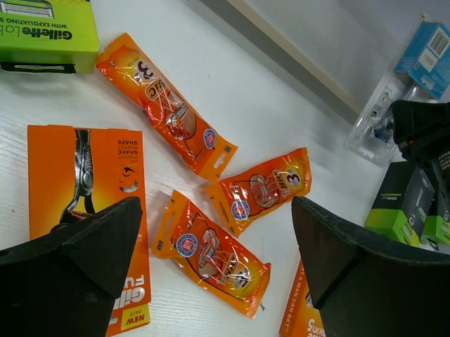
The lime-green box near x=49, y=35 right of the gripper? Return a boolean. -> False
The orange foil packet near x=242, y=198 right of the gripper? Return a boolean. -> True
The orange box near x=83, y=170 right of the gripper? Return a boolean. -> False
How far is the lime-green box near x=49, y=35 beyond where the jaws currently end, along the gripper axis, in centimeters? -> Looking down the gripper's axis, the fingertips are behind the lime-green box near x=49, y=35 by 14.5 centimeters.
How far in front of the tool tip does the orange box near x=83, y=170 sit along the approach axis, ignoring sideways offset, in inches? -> Along the gripper's pointing direction, the orange box near x=83, y=170 lies ahead of the fingertips by 3.1 inches.
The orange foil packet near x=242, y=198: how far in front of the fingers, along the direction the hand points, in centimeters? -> To be level with the orange foil packet near x=242, y=198, the gripper must still advance 11.6 centimeters.
